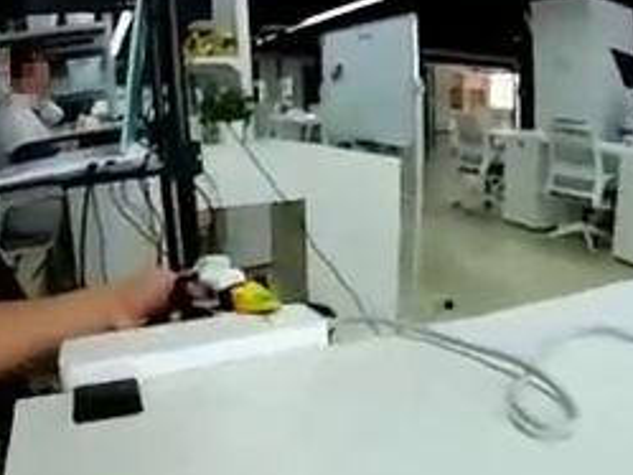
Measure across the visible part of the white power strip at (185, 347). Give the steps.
True size ~ 22.3 cm
Opposite edges: (59, 369), (327, 324)
Size in pixels = sqrt((327 - 59)**2 + (369 - 324)**2) = 272 px
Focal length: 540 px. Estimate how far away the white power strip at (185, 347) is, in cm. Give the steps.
Depth = focal length * true size / size in pixels = 540 * 22.3 / 272 = 44.3 cm
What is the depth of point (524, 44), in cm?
446.8
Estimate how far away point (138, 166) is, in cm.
71.6
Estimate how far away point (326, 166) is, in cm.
183.0
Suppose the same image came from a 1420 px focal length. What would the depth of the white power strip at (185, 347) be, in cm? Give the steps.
Depth = focal length * true size / size in pixels = 1420 * 22.3 / 272 = 116.4 cm
